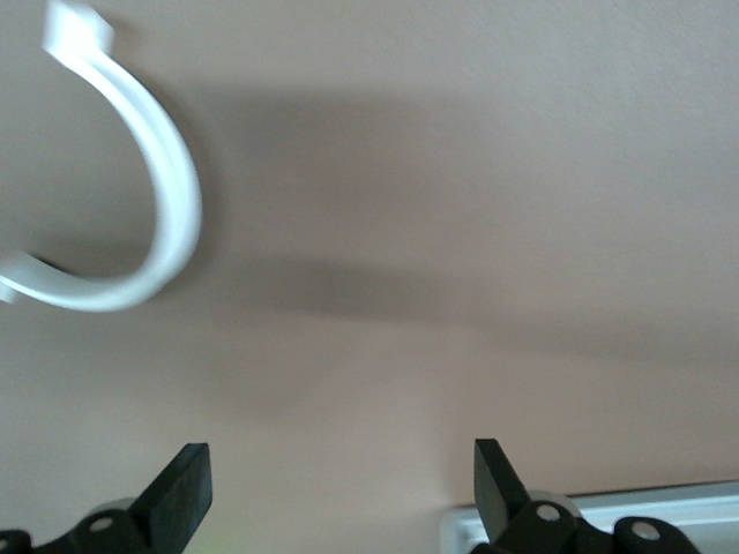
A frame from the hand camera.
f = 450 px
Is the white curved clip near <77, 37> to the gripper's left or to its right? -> Left, no doubt.
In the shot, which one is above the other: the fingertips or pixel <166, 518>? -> The fingertips appear above pixel <166, 518> in the shot.
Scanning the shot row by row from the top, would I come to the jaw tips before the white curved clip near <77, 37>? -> No.
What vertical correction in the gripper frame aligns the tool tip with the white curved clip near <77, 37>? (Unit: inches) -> It's 7.1 in up.
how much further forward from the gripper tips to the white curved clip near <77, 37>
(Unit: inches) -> I'd say 3.0 in.
